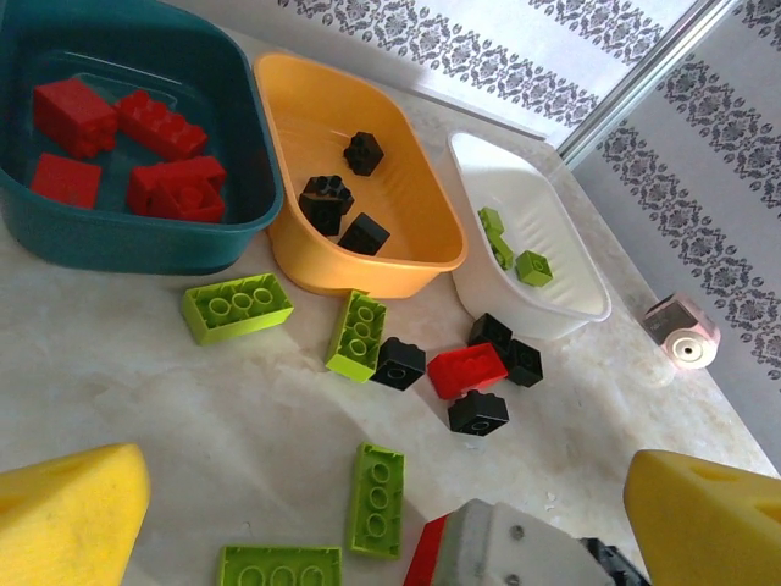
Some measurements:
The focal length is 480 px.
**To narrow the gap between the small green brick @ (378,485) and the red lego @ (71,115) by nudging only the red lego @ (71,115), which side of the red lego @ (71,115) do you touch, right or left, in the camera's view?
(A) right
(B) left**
(B)

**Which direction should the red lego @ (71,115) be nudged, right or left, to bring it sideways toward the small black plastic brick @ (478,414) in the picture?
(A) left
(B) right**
(B)

